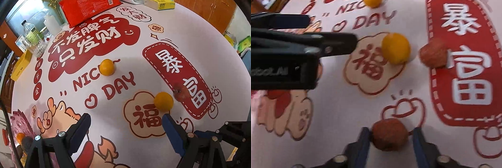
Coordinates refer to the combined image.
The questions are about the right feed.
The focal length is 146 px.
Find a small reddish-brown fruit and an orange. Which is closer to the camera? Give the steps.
Small reddish-brown fruit: at (389, 137), depth ≈ 11.5 cm
Orange: at (396, 48), depth ≈ 14.2 cm
Comparison: 11.5 < 14.2
Closer to the camera: small reddish-brown fruit
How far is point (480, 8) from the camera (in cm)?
16.5
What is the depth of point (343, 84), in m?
0.176
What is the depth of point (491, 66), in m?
0.133
